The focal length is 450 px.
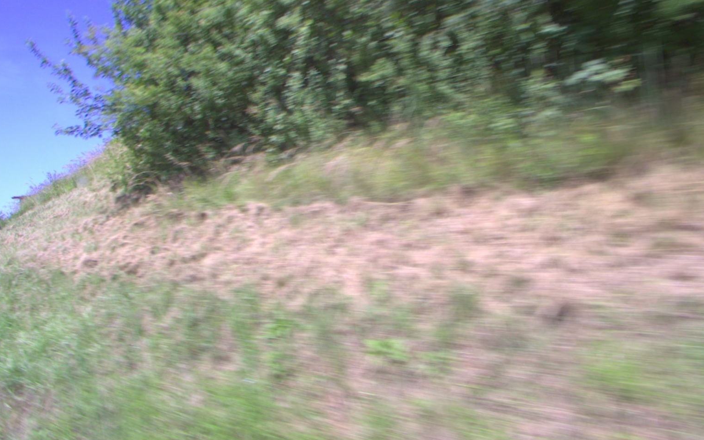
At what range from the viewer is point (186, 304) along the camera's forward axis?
12.4 ft

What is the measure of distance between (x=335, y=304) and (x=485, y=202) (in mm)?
1463

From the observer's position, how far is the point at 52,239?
315 inches

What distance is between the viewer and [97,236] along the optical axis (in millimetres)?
6814

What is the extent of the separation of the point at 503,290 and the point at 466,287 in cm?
29

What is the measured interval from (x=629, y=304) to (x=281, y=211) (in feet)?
11.4

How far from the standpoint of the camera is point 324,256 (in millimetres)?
3747

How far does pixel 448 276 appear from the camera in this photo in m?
3.01

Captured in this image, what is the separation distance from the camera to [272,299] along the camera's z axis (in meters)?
3.51

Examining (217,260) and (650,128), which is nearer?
(650,128)

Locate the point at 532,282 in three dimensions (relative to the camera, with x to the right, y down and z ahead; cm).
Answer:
(109, 36, 267)

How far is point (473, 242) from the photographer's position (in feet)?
10.5

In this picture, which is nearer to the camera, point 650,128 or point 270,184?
point 650,128

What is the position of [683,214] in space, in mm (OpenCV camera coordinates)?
(2007, -31, 2694)

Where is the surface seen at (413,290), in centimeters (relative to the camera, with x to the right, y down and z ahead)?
(41, 45, 300)

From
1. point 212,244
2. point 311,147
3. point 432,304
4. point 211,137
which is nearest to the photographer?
point 432,304

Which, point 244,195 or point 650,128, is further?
point 244,195

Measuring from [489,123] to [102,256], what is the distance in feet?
16.7

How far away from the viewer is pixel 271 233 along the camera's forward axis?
15.0 ft

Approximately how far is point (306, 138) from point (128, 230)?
9.06ft

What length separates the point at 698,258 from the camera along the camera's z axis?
2.45 metres

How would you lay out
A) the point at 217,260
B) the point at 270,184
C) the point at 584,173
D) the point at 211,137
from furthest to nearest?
the point at 211,137
the point at 270,184
the point at 217,260
the point at 584,173

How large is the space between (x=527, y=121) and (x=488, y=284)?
6.31ft
